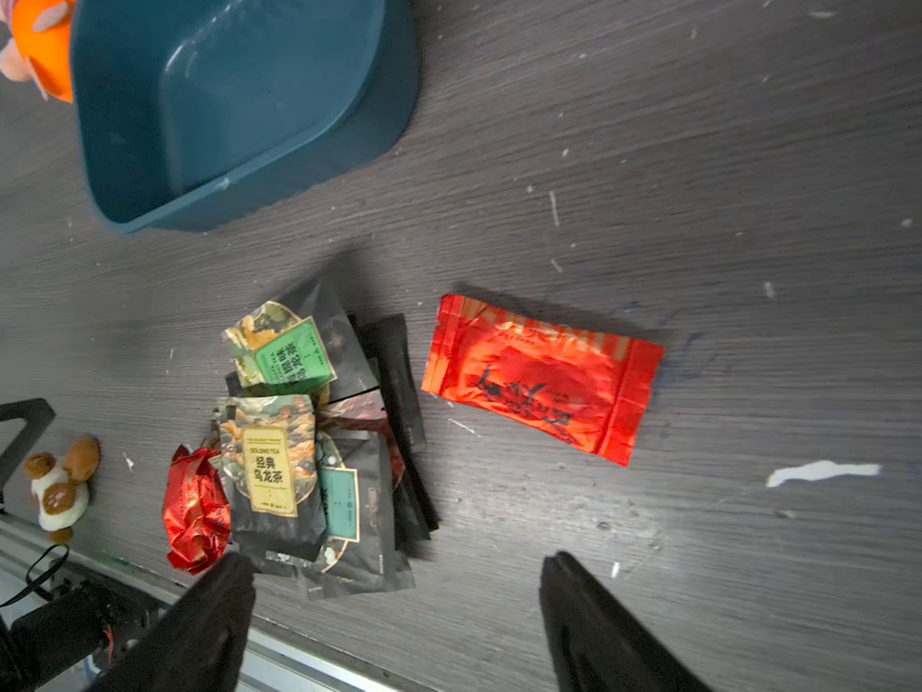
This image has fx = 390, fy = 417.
Query: So if I just push forward from here, do I pass within 1 inch of the puffier red sachet located at 567,380?
Result: No
Query: So if I just push forward from here, do I pass within 1 inch of the green label located at 294,364?
Result: No
Query: Estimate how much forward motion is left before the fingertips come level with the puffier red sachet located at 567,380. [inches]
Result: 3.9
Query: Along the gripper's pointing direction, how far is the fingertip plane from the green label located at 294,364 in inches?
Result: 5.7
